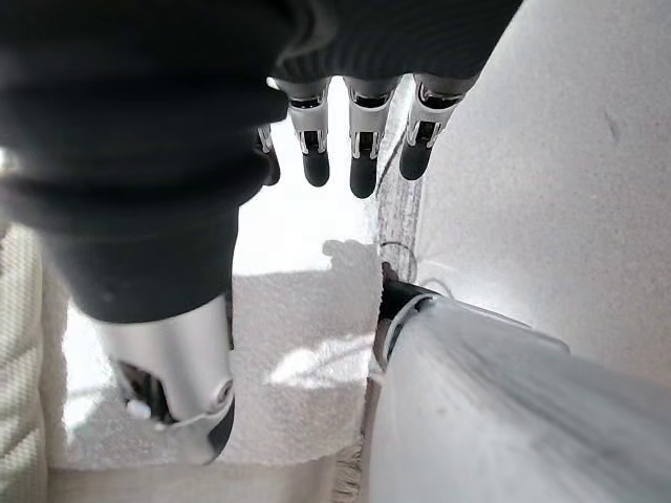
Query: From the camera's point of view, is the spot at (x=230, y=418) or the spot at (x=390, y=24) farther away?
Result: the spot at (x=230, y=418)
Query: What is the distance between the spot at (x=230, y=418) and the spot at (x=176, y=230), measured point to point?
Result: 5.5 cm
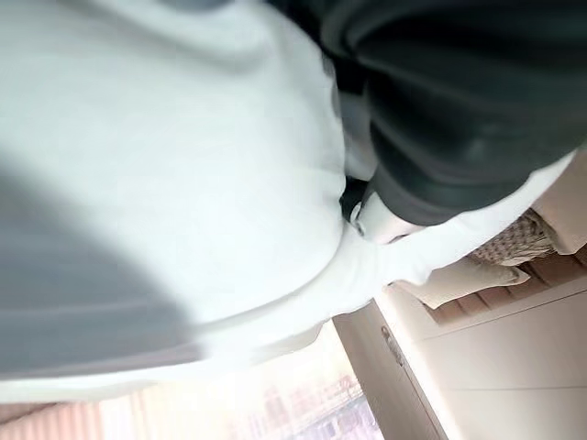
Query: What is the distance between the spot at (x=523, y=137) and the spot at (x=402, y=66), measured point to point?
Result: 3.2 cm
